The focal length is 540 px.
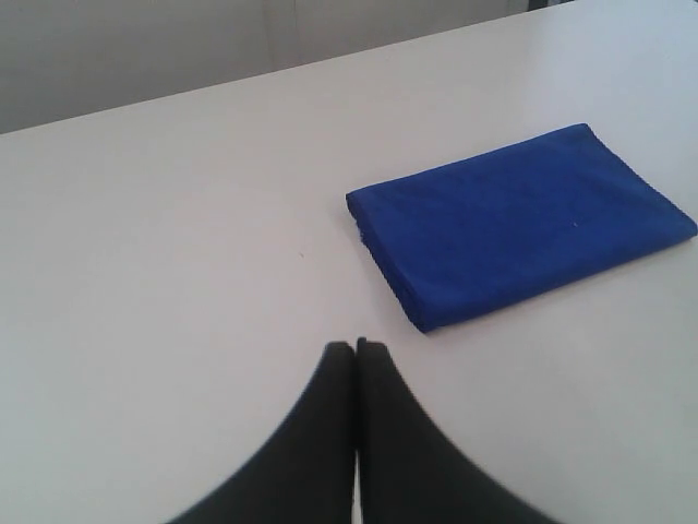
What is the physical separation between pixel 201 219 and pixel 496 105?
0.40 m

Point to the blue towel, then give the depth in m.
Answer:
[522,224], 0.523 m

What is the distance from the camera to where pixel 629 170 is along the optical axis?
0.58 metres

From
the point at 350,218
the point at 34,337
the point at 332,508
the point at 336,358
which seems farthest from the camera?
the point at 350,218

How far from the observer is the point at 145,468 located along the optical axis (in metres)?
0.39

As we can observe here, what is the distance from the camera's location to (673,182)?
57.7 centimetres

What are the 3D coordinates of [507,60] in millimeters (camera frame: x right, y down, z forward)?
(228, -251, 767)

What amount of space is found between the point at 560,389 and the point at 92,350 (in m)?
0.38

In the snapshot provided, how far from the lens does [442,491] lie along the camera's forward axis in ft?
0.21

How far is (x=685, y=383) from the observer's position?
16.42 inches

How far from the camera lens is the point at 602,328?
1.498 feet

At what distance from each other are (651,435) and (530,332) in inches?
4.37

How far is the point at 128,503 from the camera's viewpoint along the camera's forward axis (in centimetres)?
37.0

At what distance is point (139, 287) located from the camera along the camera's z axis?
1.654ft

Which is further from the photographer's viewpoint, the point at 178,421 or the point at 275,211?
the point at 275,211

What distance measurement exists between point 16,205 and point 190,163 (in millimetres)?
187

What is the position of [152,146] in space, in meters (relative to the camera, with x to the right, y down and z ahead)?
(-0.236, -0.110, 0.654)

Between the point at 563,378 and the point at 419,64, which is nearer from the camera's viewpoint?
the point at 563,378
